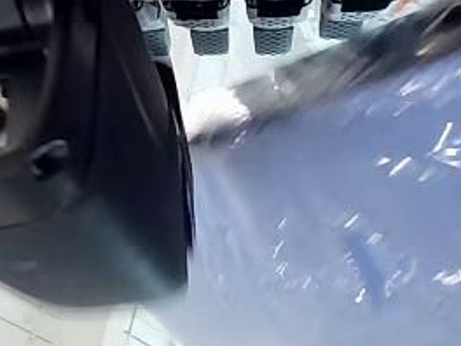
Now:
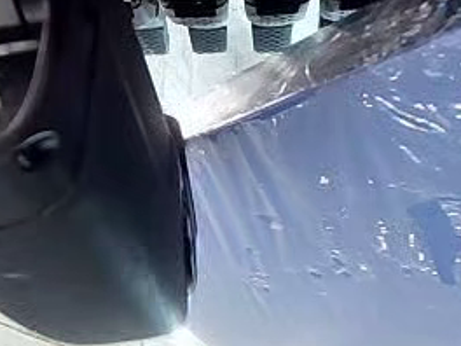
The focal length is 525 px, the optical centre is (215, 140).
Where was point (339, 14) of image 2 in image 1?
on the gripper
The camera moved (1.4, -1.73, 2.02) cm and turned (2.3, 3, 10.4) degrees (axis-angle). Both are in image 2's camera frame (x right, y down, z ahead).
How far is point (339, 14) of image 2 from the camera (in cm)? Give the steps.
Match in image 1: it moves with the camera, so can't triangulate
Estimated depth ≈ 9.3 cm
